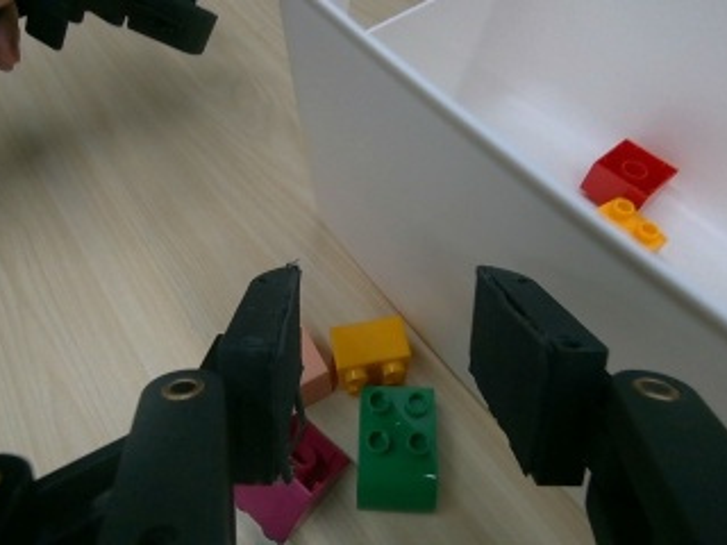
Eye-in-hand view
<question>If I drew a straight line from point <464, 200> to point <335, 196>, how long would it be in millimetres?</question>
<answer>Looks like 101 mm.</answer>
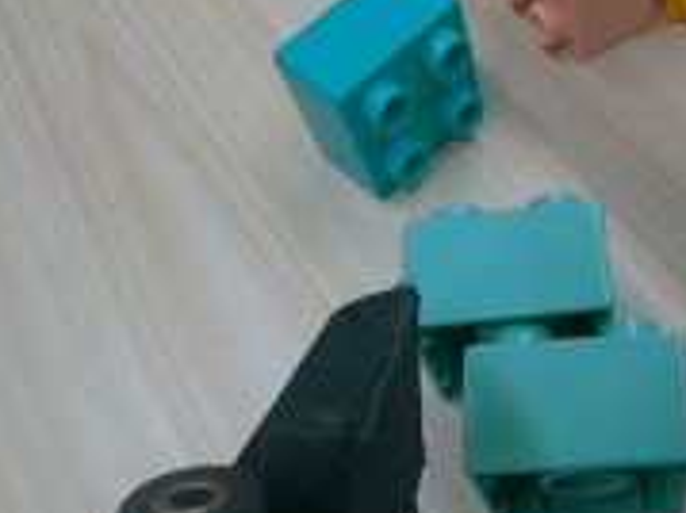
<question>If I drew a straight line from point <312, 262> to point <362, 78>, how long would it be in millimetres?</question>
<answer>Looks like 40 mm.</answer>
